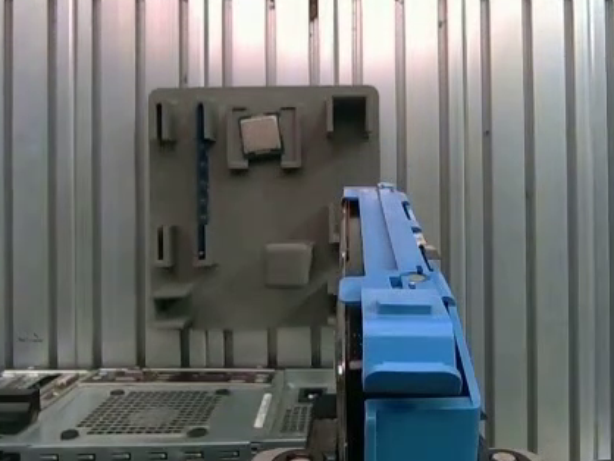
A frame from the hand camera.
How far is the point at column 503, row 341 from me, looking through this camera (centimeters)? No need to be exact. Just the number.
53
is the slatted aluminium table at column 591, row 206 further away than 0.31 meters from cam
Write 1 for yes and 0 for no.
1
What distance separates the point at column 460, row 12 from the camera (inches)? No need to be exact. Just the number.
21
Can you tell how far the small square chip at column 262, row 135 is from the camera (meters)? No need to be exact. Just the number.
0.52
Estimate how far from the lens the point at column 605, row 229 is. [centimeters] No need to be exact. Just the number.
53
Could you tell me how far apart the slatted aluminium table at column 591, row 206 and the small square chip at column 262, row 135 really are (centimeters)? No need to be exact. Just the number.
31
